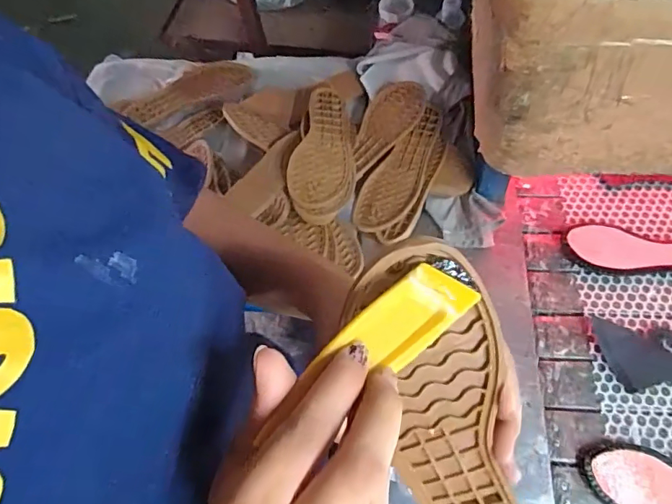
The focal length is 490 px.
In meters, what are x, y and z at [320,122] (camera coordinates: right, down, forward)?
(-0.023, -0.203, 0.772)

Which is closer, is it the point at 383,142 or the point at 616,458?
the point at 616,458

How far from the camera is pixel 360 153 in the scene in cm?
77.6

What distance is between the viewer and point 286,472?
18.1cm

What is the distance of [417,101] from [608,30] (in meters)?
0.358

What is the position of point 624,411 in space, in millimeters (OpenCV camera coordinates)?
(367, 203, 604)

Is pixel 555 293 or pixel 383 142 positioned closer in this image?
pixel 555 293

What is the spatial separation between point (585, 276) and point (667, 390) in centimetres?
17.6

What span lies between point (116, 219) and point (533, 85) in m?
0.447

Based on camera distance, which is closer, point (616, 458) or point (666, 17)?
point (666, 17)

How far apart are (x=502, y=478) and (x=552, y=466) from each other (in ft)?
1.173

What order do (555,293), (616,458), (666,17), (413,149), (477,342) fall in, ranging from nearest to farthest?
(477,342) → (666,17) → (616,458) → (555,293) → (413,149)

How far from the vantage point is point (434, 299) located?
23.7 cm

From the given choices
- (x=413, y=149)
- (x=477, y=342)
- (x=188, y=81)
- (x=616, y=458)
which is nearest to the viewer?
(x=477, y=342)

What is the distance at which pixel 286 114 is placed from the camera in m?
0.825

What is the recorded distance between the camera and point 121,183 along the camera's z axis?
0.241m

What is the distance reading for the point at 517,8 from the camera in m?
0.468

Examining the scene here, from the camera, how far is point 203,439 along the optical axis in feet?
0.740

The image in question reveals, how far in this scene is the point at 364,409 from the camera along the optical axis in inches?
7.49

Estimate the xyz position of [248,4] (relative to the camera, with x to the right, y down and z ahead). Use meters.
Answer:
(-0.177, -0.506, 1.016)

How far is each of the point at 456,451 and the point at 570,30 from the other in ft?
1.302

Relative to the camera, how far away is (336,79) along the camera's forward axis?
87.3 cm

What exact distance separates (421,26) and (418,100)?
0.500 feet
